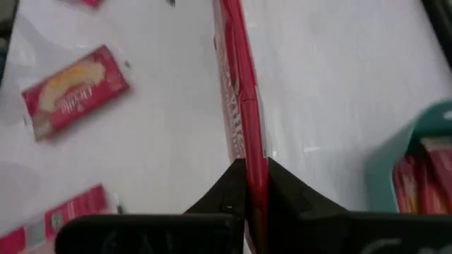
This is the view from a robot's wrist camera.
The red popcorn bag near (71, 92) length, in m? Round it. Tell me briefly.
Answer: From one end to the other, the red popcorn bag near (71, 92) is roughly 0.15 metres.
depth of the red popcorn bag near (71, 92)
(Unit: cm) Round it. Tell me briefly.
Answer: Looking through the camera, the red popcorn bag near (71, 92) is about 36 centimetres away.
